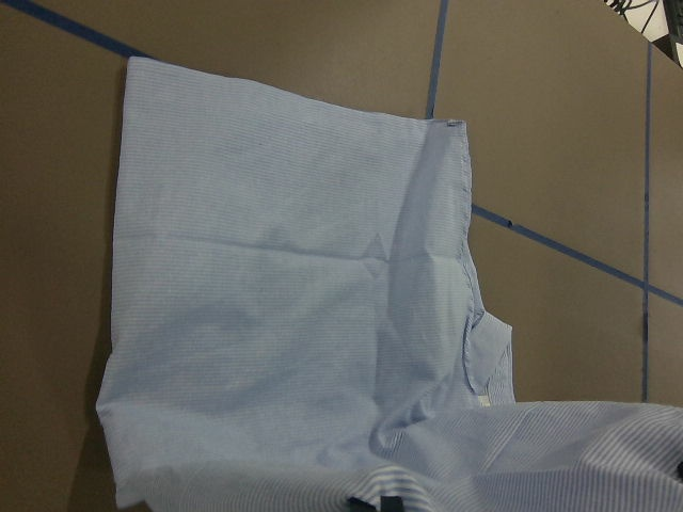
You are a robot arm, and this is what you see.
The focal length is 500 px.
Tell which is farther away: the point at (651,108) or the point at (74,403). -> I'd go with the point at (651,108).
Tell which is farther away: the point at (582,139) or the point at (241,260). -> I'd go with the point at (582,139).
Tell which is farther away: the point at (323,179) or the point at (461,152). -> I'd go with the point at (461,152).
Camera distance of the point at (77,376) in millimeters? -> I'd estimate 318 mm.
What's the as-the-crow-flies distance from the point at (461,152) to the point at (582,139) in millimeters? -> Looks like 233 mm.
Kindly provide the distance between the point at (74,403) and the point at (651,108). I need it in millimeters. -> Close to 833 mm.
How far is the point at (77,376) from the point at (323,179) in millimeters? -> About 238 mm.
